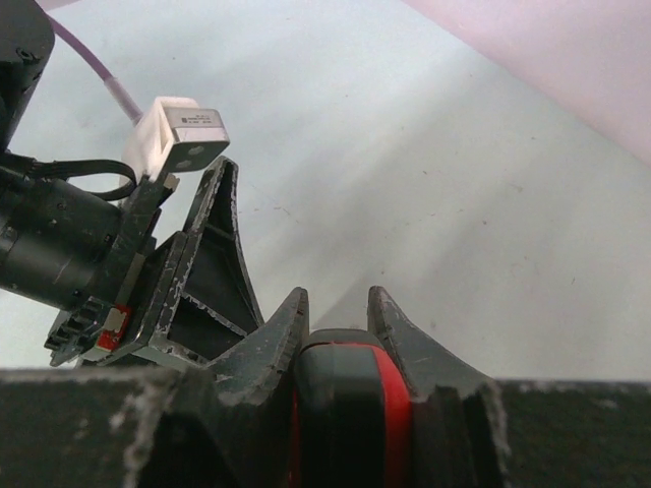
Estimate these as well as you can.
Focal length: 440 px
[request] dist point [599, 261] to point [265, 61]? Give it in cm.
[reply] Roughly 43.9 cm in a straight line.
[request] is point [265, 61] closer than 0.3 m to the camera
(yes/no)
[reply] no
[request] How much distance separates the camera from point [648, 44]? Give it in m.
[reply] I'd estimate 0.475 m.
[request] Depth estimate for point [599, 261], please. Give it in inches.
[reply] Approximately 17.8 in.
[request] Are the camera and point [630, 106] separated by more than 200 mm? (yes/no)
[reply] yes
